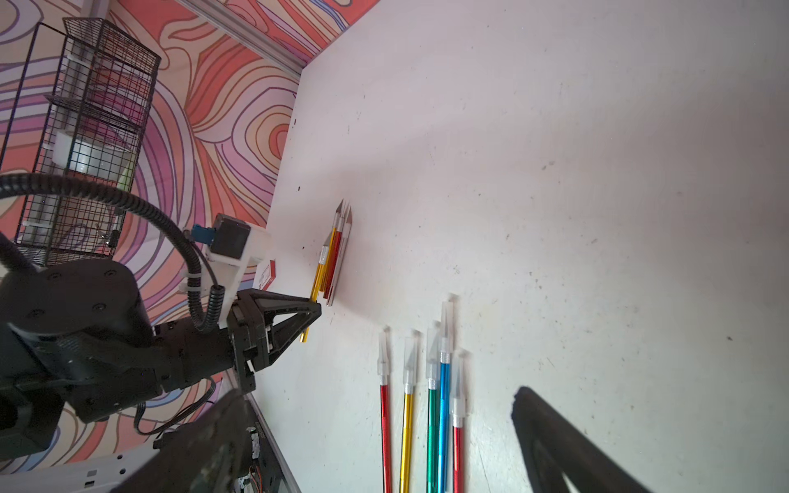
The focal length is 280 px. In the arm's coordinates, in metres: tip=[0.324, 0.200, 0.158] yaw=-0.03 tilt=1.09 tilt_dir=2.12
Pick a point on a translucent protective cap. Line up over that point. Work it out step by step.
Translucent protective cap: at (383, 356)
Spot straight below the gripper: (539, 384)
Offset right in the picture ≈ -0.155 m
Offset up in the picture ≈ 0.019 m
Picture right, in the arm's axes = (cos(yaw), sin(yaw)) = (cos(-0.03), sin(-0.03)) = (1.000, -0.030)
Picture up, in the arm's axes = (-sin(yaw), cos(yaw)) = (0.030, 1.000)
Move = offset right * picture right + offset up * picture up = -0.155 * (1.000, -0.030) + 0.019 * (0.030, 1.000) = (-0.154, 0.024) m
Target = tip + move = (0.324, 0.200) + (-0.154, 0.024) = (0.170, 0.224) m
Distance to move = sqrt((-0.154)^2 + 0.024^2) = 0.156 m
Lined up already (within 0.02 m)? 0.156 >= 0.02, so no
